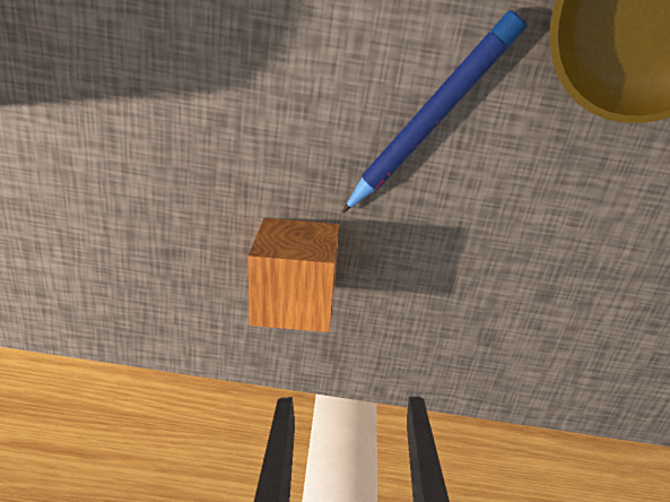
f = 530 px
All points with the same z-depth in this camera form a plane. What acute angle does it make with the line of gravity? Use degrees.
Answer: 60
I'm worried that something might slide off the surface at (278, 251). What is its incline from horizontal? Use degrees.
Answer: 90
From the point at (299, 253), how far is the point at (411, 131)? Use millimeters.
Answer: 70
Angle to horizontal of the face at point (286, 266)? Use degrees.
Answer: 0
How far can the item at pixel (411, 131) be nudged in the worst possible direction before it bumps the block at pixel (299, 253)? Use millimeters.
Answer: 9
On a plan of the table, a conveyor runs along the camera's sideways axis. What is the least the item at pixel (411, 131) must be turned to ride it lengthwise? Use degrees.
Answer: 52
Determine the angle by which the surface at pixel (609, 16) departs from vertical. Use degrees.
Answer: 90
